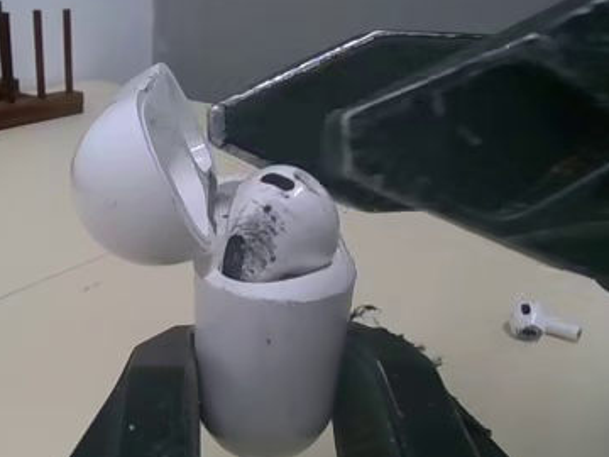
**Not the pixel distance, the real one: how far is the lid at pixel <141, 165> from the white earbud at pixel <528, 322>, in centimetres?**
About 25.5cm

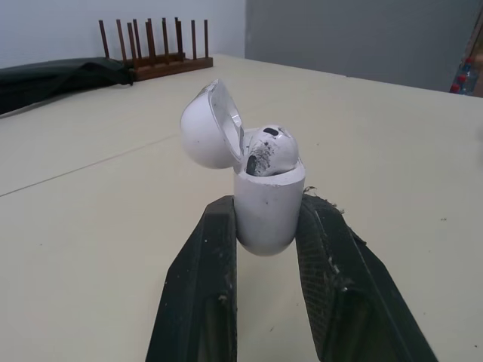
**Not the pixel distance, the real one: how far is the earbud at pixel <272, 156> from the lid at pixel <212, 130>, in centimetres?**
About 1.7cm

